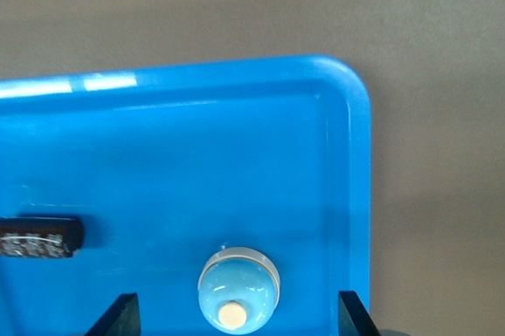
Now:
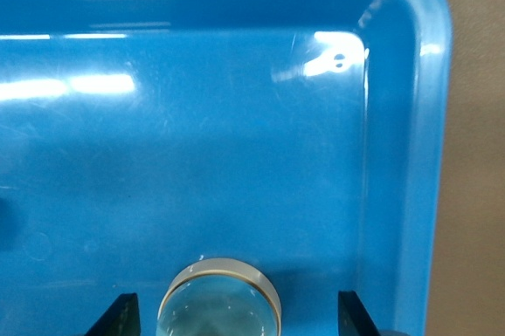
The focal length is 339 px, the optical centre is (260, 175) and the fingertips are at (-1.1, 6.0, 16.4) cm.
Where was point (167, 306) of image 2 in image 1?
[204, 280]
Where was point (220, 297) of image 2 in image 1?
[238, 272]
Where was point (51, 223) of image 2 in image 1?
[123, 229]
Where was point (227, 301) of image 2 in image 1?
[242, 275]
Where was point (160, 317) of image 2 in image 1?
[200, 287]
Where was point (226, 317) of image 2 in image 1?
[242, 284]
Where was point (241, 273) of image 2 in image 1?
[251, 256]
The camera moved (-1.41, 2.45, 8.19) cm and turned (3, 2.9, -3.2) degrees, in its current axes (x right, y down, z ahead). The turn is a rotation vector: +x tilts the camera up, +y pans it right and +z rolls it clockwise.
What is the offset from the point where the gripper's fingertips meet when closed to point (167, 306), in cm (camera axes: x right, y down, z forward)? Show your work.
In image 1: (204, 280)
Lens distortion: small
Without the rotation = (204, 280) rotated by (-3, -2.9, 3.2) degrees = (179, 297)
Shift in x = 179 - 167 = 12 px
Pixels from centre = 179 - 260 = -81 px
Depth = (focal length * move right - pixels from centre * move ahead) / shift = (339 * (-1.41) - (-81) * 8.19) / 12 = (-477.99 - (-663.39)) / 12 = 185.4 / 12 = 15.5 cm
Right of the camera = (x - centre x) * depth / focal length = (167 - 260) * 15.5 / 339 = -4.3 cm
Down from the camera = (y - centre y) * depth / focal length = (306 - 175) * 15.5 / 339 = 6.0 cm
Offset = (right, down, depth) - fingertips = (-4.3, 6.0, 15.5) - (-1.1, 6.0, 16.4) = (-3.2, 0.0, -0.9) cm
Would the fingertips close on that exact spot? maybe
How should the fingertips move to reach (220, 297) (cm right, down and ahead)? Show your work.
In image 1: (238, 272)
Lens distortion: small
Without the rotation = (238, 272) rotated by (-3, -2.9, 3.2) degrees = (214, 290)
Shift in y = 290 - 297 = -7 px, too small to triangulate
Depth: about 15.7 cm
Right of the camera = (x - centre x) * depth / focal length = (220 - 260) * 15.7 / 339 = -1.9 cm
Down from the camera = (y - centre y) * depth / focal length = (297 - 175) * 15.7 / 339 = 5.7 cm
Offset = (right, down, depth) - fingertips = (-1.9, 5.7, 15.7) - (-1.1, 6.0, 16.4) = (-0.8, -0.3, -0.7) cm
Would the fingertips close on that exact spot? yes
